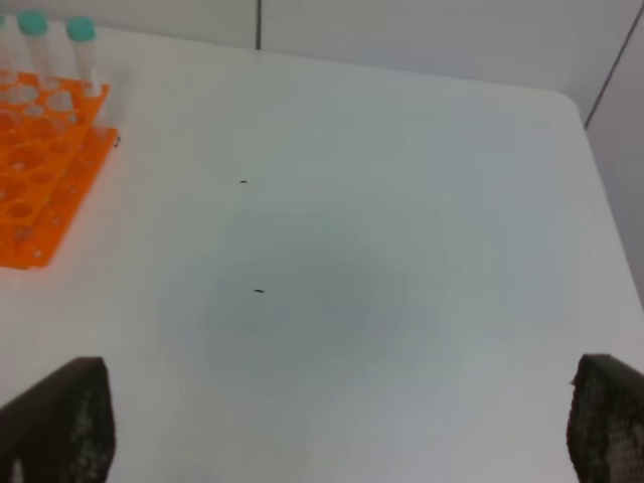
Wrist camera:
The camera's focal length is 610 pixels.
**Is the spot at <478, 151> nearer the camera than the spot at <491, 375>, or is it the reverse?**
the spot at <491, 375>

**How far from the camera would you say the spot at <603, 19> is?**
0.669m

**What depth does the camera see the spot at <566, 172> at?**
0.626m

